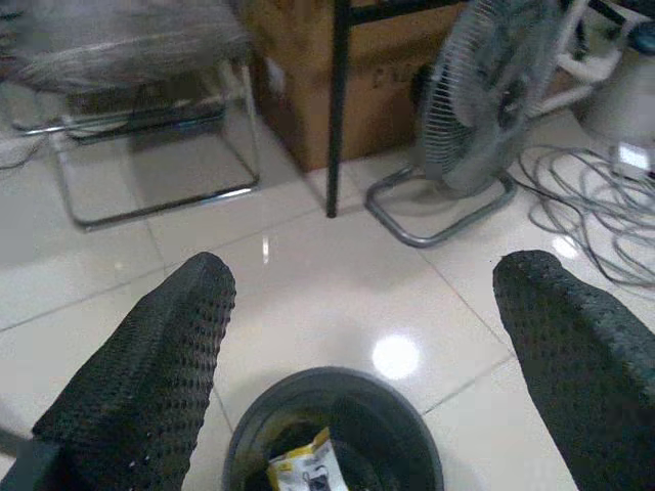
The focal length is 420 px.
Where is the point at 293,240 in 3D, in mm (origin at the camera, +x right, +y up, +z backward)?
(-88, 9, -971)

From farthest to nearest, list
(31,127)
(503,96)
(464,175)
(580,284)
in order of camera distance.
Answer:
1. (31,127)
2. (464,175)
3. (503,96)
4. (580,284)

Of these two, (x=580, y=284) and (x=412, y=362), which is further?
(x=412, y=362)

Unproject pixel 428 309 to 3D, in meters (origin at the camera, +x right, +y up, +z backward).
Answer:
(0.206, -0.137, -0.882)

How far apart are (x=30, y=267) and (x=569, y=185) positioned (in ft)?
4.40

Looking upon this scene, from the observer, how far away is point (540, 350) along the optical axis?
0.09 meters

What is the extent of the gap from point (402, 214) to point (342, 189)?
6.63 inches

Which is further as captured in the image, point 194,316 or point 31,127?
point 31,127

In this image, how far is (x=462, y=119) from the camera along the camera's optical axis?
77.0 cm

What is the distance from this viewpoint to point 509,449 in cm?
71.8

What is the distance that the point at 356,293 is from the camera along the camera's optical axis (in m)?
0.90

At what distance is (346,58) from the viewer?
0.73 meters

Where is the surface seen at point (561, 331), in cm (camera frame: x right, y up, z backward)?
(4.2, -1.6, -7.6)

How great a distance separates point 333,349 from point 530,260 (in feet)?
2.48

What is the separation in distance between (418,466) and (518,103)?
695mm

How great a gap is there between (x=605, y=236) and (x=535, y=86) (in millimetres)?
434

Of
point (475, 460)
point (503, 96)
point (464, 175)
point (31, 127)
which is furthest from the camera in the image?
point (31, 127)

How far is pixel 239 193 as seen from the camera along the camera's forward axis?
1.05m

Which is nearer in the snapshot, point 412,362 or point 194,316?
point 194,316

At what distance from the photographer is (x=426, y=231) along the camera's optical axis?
3.310 ft

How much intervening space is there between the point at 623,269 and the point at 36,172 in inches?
57.38

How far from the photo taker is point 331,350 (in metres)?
0.82

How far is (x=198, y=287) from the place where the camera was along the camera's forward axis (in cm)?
8.3
